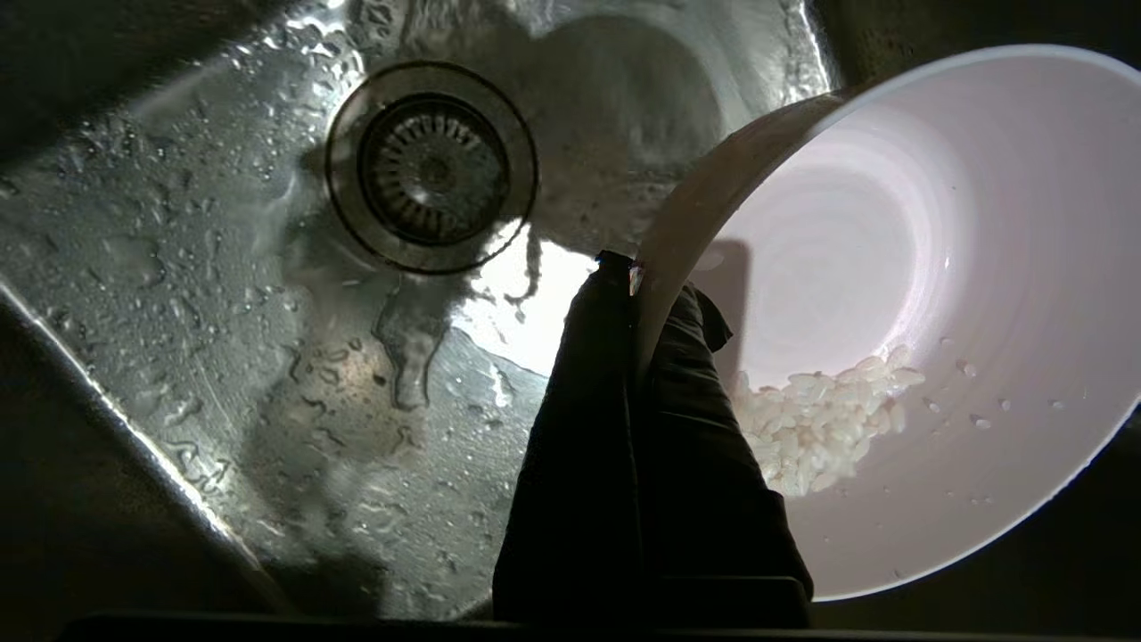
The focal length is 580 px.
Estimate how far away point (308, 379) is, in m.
0.357
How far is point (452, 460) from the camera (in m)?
0.383
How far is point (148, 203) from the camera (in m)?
0.316
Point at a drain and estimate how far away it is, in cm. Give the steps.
Pixel: (430, 168)
Opposite edges: (326, 168), (536, 168)
Apparent span = 536 - 326 = 210 px
Real span ≈ 11.8 cm
Depth = focal length * real span / apparent span = 580 * 11.8 / 210 = 32.6 cm
